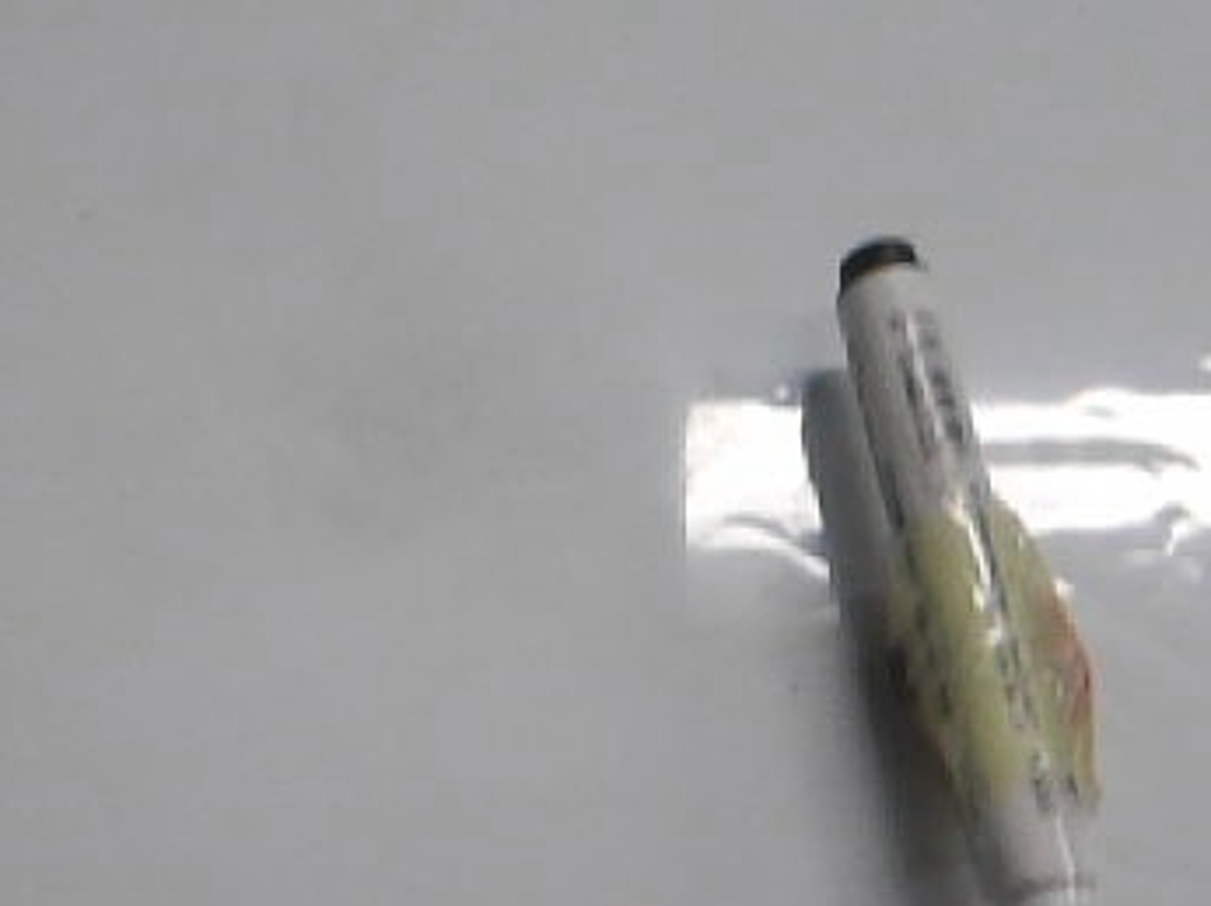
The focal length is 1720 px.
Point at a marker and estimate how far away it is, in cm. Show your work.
Pixel: (985, 638)
Edges: (910, 689), (1073, 626)
Span in pixels = √((1073 - 910)² + (689 - 626)²) = 175 px
Actual span ≈ 2.8 cm
Distance = focal length · actual span / span in pixels = 1720 · 2.8 / 175 = 27.5 cm
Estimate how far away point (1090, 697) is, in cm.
26.4
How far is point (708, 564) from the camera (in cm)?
28.3
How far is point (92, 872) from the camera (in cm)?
26.0
